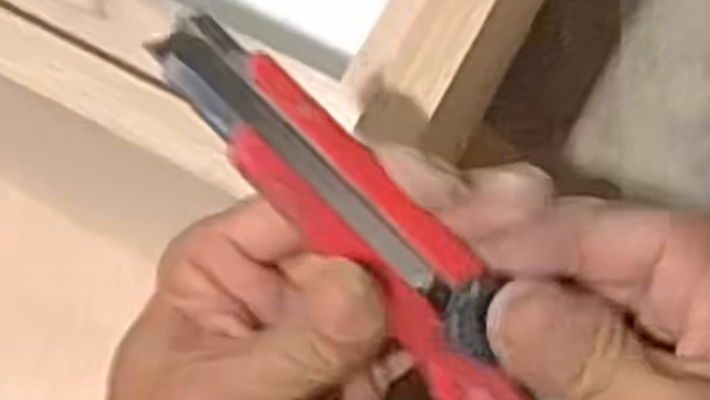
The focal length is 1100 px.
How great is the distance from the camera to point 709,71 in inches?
31.51

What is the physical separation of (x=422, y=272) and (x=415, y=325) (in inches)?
0.53

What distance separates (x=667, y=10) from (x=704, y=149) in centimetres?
10.7

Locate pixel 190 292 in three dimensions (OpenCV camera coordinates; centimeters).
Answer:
(-4.6, 2.6, 30.5)

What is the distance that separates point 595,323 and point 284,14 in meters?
0.53

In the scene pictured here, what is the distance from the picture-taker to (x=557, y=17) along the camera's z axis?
0.79m

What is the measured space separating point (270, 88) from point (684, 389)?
12.1cm

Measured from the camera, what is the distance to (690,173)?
772 millimetres

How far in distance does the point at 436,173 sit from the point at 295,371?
6.1 centimetres

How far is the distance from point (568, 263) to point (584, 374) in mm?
37

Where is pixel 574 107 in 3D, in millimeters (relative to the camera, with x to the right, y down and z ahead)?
(153, -65, 778)

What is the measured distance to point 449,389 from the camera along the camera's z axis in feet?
0.94

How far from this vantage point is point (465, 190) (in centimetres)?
27.7

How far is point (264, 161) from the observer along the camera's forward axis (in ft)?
0.87

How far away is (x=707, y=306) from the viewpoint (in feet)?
0.92

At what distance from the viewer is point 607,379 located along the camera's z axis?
27.2 cm

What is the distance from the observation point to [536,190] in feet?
0.92

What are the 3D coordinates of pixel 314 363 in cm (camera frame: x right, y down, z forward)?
(-1.0, 4.1, 27.6)
